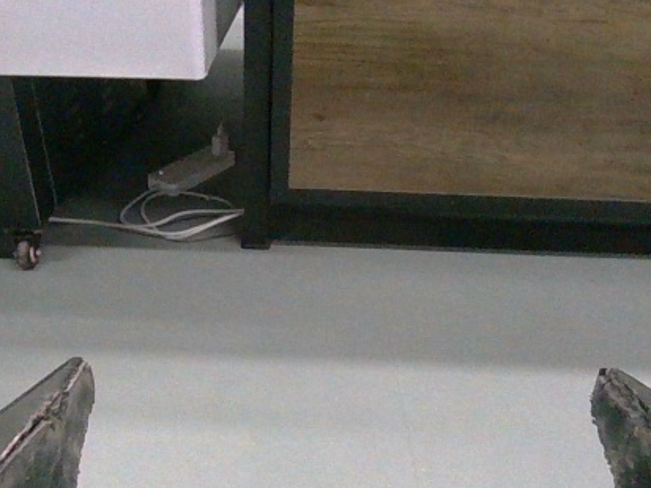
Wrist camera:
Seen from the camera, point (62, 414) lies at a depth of 8.4 cm.
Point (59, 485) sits 8.4 cm from the camera.
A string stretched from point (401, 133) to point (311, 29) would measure 21.8 cm.
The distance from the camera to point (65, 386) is 8.5 cm.
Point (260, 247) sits 108.8 cm from the camera.
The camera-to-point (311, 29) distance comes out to 93.1 cm.
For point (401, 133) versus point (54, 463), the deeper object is point (401, 133).
